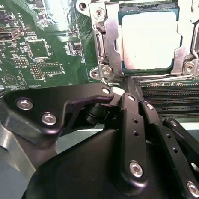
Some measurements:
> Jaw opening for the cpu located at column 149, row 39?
4.4 centimetres
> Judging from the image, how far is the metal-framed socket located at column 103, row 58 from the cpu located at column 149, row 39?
4.0 centimetres
